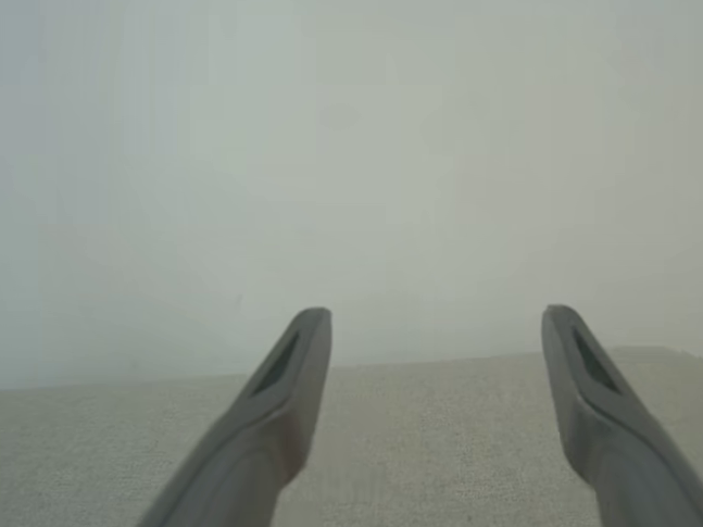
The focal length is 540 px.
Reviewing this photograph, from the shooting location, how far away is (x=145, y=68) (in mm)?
503

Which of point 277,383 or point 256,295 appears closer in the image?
point 277,383

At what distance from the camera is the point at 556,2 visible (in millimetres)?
455

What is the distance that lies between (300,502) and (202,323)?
32.1cm

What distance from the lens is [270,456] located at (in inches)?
3.25

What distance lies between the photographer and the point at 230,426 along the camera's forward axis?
3.25 inches

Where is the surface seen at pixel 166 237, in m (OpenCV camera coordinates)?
(-0.175, -0.025, 0.556)

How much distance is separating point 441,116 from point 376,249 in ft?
0.478

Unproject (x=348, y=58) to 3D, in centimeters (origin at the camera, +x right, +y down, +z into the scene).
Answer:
(-0.2, -18.4, 48.7)

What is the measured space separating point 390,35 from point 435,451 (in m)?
0.354

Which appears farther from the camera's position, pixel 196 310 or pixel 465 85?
pixel 196 310

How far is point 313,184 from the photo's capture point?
529mm

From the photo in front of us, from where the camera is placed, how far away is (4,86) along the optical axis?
51.6 centimetres

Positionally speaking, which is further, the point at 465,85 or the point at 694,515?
the point at 465,85

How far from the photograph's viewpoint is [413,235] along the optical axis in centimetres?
53.9

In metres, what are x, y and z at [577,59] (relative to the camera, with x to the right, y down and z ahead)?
(0.209, -0.191, 0.469)

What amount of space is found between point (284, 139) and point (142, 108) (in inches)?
4.89

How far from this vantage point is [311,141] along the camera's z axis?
51.5 cm

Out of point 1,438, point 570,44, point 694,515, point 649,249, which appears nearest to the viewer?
point 694,515

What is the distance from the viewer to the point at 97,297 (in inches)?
22.93

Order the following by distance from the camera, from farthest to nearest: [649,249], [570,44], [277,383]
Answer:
[649,249] > [570,44] > [277,383]

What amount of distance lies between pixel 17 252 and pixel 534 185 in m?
0.504

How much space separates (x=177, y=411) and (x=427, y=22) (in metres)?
0.375
